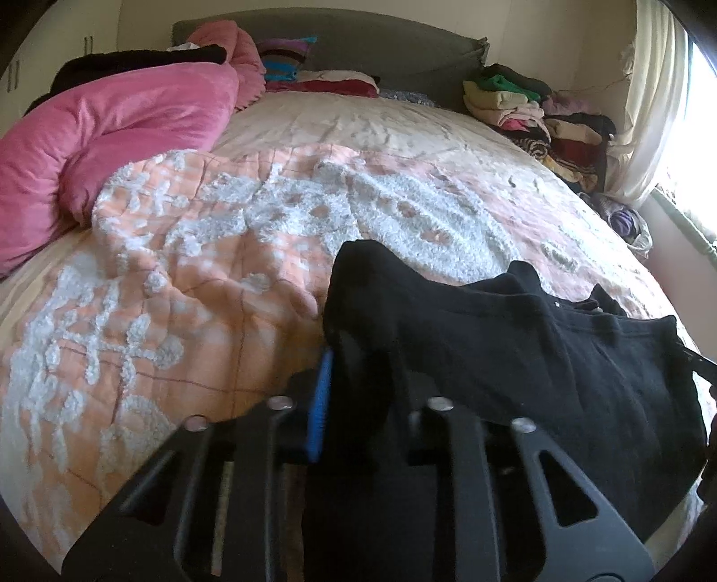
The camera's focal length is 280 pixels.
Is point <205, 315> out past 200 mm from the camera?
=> No
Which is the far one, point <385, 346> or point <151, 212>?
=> Point <151, 212>
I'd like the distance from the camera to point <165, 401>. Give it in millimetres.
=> 104 mm
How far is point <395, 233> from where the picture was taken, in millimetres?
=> 241 mm
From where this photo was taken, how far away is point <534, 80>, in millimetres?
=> 1018 mm
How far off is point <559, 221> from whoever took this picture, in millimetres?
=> 388 mm
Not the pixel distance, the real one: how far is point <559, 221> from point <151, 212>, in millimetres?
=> 601 mm
